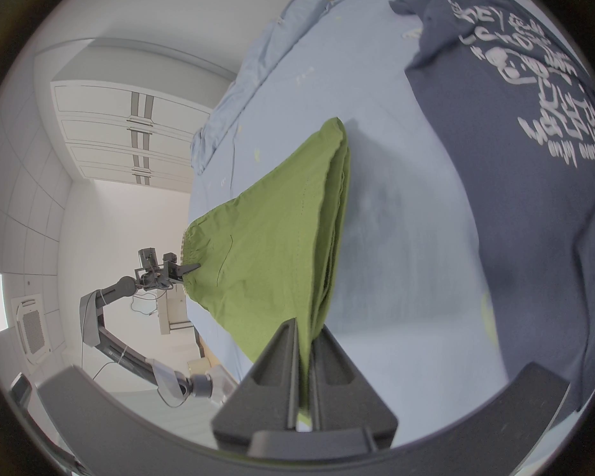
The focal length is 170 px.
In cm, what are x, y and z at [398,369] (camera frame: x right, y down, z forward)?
(9.4, 12.2, 11.2)

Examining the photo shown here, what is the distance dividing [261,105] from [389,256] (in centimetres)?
49.3

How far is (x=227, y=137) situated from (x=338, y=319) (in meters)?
0.719

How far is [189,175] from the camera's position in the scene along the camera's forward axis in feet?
5.717

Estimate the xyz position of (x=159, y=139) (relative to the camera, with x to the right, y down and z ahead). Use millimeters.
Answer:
(-1252, -891, 1082)

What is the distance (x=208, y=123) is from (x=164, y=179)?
149.2 cm

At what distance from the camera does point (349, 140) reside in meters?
0.177

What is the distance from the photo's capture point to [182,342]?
8.509ft

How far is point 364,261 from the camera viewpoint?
155 millimetres

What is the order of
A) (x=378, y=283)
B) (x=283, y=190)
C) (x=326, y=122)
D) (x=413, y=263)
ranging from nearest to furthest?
(x=413, y=263) < (x=378, y=283) < (x=326, y=122) < (x=283, y=190)

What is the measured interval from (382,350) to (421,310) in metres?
0.055

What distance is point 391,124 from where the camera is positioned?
5.43 inches

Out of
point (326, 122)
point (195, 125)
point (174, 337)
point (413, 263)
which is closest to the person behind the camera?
point (413, 263)

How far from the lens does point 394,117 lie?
13.5cm

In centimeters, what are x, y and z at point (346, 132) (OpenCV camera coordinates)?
(6.2, -13.2, 18.1)

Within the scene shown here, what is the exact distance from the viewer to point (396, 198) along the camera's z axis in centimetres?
13.6

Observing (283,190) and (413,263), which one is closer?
(413,263)

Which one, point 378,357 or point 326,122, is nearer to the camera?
point 378,357

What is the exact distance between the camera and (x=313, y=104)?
229 millimetres

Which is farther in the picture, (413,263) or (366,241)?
(366,241)

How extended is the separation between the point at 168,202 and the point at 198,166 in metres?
2.922

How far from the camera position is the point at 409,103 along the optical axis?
121mm

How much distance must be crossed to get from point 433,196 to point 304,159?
0.521 ft
